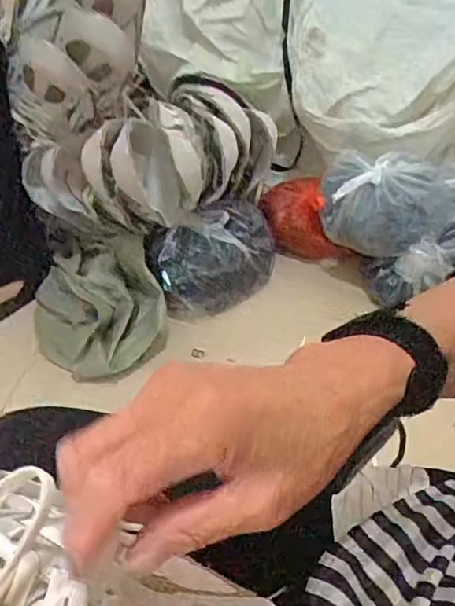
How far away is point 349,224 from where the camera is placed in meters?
1.022

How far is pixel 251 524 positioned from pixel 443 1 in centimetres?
98.8

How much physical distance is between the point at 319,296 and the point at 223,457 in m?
0.966

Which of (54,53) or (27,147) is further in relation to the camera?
(27,147)

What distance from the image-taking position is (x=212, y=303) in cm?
107.7

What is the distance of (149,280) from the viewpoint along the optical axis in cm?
104.8

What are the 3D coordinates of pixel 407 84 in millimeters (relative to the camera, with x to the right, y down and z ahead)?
(323, -382, 1064)

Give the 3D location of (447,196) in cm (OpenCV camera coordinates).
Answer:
(38.0, -18.1, 99.2)

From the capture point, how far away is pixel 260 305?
1104 millimetres

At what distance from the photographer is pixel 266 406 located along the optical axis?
0.209 meters

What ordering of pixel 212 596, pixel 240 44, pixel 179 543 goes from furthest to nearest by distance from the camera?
1. pixel 240 44
2. pixel 212 596
3. pixel 179 543

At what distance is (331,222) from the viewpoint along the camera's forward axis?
103.9 cm

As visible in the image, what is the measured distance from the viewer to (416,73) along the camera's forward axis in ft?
3.439

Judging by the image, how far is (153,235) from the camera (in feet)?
3.472

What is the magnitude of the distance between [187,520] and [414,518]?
0.184 meters

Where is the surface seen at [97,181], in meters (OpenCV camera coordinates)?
(-0.214, -0.196, 1.040)

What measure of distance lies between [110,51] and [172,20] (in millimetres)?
225

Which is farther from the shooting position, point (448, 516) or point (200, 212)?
point (200, 212)

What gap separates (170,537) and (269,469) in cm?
4.4

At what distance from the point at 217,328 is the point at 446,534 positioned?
0.786 metres

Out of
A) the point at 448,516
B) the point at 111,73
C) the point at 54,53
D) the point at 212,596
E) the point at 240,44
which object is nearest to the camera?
the point at 212,596

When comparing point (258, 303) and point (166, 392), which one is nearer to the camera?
point (166, 392)

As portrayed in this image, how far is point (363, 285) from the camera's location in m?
1.136
